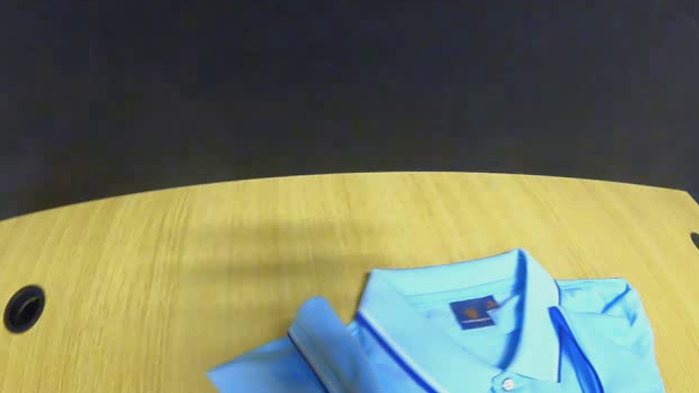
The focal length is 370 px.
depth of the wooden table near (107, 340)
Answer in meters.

roughly 0.203 meters

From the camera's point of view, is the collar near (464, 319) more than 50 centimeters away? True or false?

false

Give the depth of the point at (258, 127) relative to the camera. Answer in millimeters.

roughly 293 millimeters

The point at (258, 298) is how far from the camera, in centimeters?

roughly 24.5 centimeters

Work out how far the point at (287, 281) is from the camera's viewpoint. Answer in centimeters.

roughly 25.9 centimeters

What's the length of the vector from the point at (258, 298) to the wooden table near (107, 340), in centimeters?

roughly 12.4 centimeters

